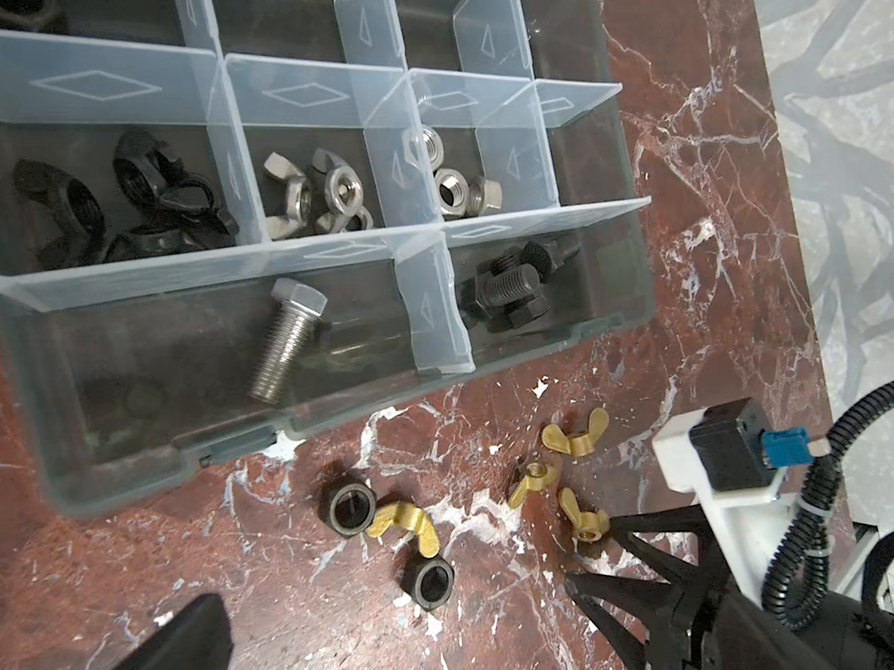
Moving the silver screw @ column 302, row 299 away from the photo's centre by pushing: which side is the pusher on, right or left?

right

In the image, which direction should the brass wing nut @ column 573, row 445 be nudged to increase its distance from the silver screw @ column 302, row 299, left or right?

right

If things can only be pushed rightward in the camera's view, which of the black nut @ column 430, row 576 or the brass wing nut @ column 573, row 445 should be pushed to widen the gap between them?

the brass wing nut

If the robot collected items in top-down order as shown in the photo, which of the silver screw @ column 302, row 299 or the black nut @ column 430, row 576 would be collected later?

the black nut

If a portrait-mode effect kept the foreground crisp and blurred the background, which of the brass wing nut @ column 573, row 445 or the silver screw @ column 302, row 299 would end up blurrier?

the brass wing nut

